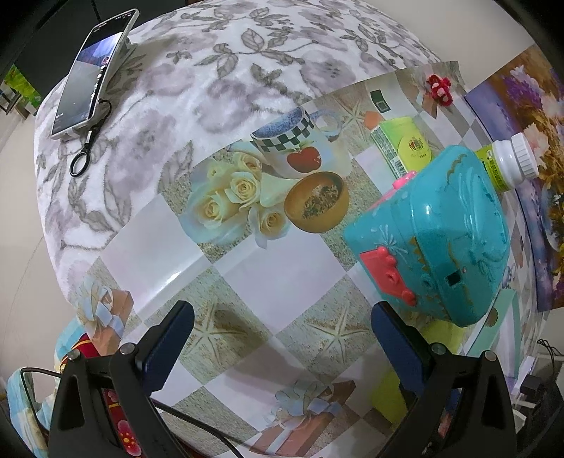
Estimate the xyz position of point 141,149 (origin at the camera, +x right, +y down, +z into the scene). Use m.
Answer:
(-0.109, -0.073, 0.132)

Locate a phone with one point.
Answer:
[91, 70]

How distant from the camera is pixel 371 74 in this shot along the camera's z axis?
178 mm

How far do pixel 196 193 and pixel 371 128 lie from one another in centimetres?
15.8

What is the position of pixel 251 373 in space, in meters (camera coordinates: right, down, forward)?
(-0.020, 0.091, 0.129)

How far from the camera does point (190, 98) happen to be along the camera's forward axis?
142 mm

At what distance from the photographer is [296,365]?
0.14m

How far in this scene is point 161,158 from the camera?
134 mm

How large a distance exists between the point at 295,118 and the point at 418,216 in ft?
0.40

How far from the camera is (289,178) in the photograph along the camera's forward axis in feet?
0.47

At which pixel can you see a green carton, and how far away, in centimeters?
(405, 144), 14.3 centimeters

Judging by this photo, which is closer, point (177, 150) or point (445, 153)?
point (445, 153)

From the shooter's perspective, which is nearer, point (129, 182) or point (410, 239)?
point (410, 239)

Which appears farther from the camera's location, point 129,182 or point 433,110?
point 433,110

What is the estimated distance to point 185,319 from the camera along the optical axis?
0.321ft

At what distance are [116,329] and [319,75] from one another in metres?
0.28

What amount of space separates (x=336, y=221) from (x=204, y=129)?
0.12 meters

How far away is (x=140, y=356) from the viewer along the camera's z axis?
0.06 metres

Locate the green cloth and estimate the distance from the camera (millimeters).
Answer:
(441, 335), 143 millimeters

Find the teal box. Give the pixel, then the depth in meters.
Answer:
[444, 240], 0.065 meters

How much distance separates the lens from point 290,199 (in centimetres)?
14.2
